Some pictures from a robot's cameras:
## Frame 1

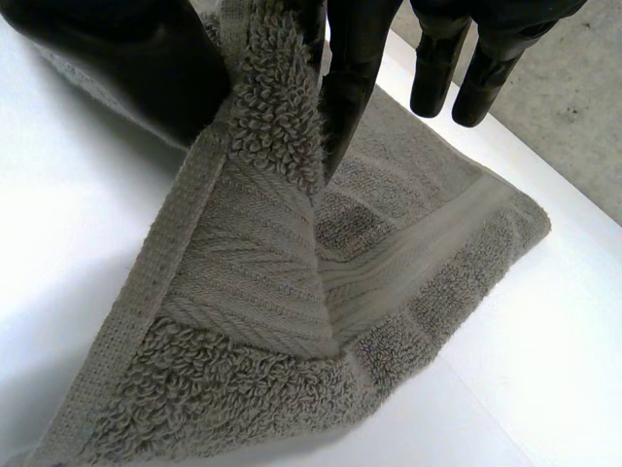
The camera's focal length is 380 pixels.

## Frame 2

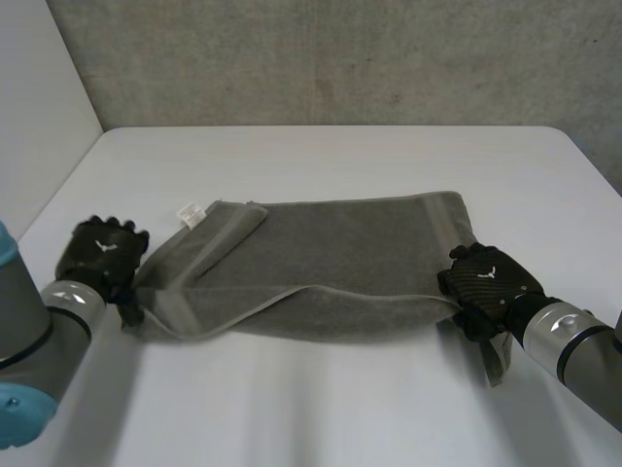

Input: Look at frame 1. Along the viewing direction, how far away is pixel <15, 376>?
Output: Somewhere near 11.3 cm.
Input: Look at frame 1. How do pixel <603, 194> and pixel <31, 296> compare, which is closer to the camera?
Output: The closer one is pixel <31, 296>.
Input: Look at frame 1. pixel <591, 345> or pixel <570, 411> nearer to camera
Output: Pixel <570, 411> is in front.
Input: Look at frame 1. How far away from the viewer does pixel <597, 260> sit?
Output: I'd estimate 41.1 cm.
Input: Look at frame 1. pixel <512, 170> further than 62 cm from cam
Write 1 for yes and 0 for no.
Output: 0
